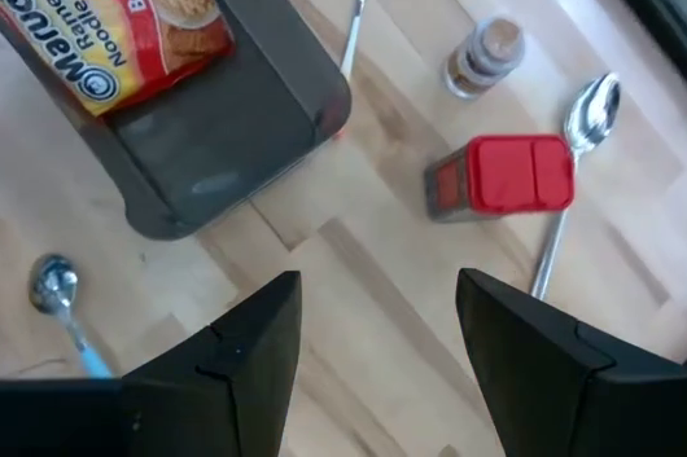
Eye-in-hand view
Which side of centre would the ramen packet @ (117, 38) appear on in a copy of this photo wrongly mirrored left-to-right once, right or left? right
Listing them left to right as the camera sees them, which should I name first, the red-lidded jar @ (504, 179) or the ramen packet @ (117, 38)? the ramen packet
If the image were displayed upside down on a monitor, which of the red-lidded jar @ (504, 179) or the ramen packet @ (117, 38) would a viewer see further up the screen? the red-lidded jar
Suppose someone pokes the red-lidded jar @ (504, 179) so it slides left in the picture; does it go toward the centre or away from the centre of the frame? toward the centre
